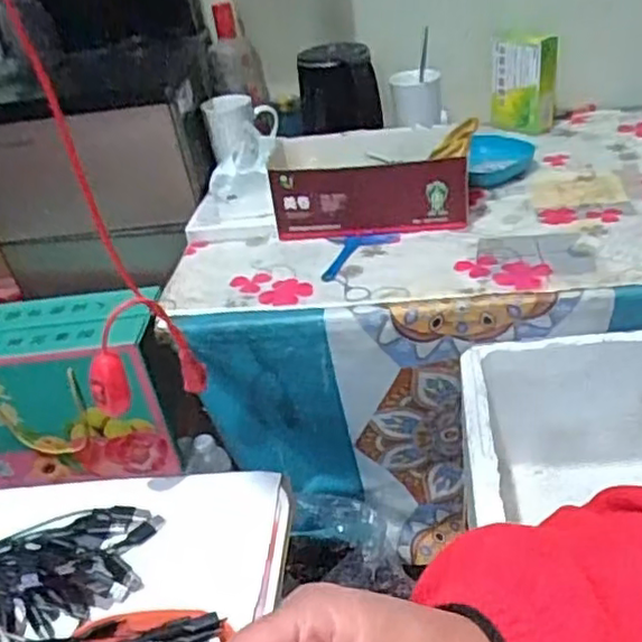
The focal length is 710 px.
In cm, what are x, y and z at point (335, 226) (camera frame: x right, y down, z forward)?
(2.2, -11.9, 96.8)

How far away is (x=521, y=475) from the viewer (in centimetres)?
90.2

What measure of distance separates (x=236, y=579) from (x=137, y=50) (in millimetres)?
844

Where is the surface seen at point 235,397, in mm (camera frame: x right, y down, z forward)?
(-104, 98, 891)

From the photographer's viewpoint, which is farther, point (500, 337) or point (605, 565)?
point (500, 337)

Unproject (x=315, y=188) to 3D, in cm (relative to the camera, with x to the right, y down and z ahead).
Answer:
(-0.4, -16.2, 94.3)

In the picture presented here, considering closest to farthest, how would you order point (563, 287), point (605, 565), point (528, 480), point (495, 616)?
point (495, 616) < point (605, 565) < point (563, 287) < point (528, 480)

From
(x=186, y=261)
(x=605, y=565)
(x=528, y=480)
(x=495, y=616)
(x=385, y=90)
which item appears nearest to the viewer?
(x=495, y=616)

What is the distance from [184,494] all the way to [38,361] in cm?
43.2

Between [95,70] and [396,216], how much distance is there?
1.730 feet

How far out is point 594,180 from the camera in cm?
100.9

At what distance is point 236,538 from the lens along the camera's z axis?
569 mm

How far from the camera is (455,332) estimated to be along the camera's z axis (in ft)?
2.673

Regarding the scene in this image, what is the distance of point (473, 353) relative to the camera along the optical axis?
0.812m

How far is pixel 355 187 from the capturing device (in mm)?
931

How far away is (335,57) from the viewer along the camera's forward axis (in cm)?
105.8

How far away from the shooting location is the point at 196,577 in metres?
0.543

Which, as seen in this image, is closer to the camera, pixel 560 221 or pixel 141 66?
pixel 560 221

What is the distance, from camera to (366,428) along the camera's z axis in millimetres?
920

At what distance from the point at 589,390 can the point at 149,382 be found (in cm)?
58.2

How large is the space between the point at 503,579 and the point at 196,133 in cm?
91.5

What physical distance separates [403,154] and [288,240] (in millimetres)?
201

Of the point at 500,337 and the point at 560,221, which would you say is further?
the point at 560,221
